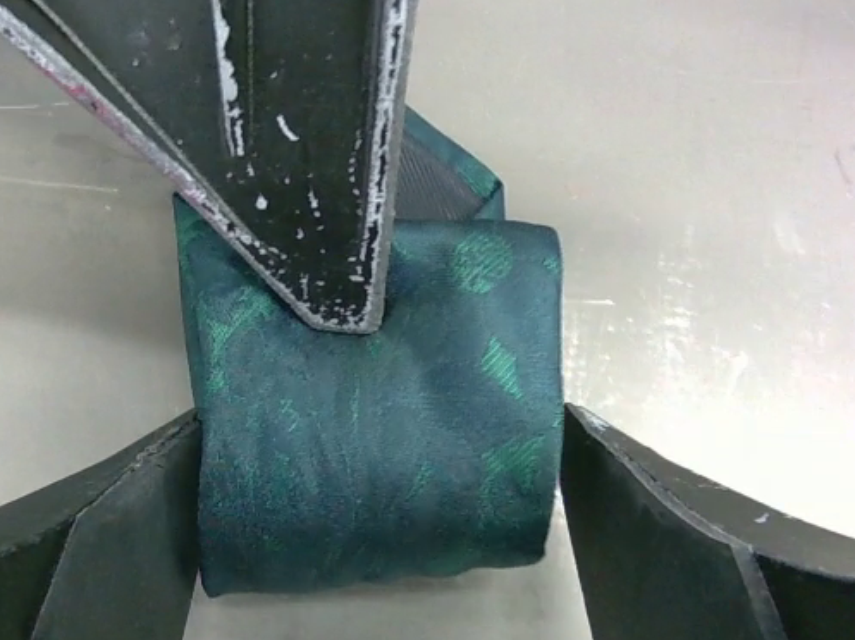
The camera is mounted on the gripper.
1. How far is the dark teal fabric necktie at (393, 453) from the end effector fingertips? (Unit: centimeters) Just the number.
3.1
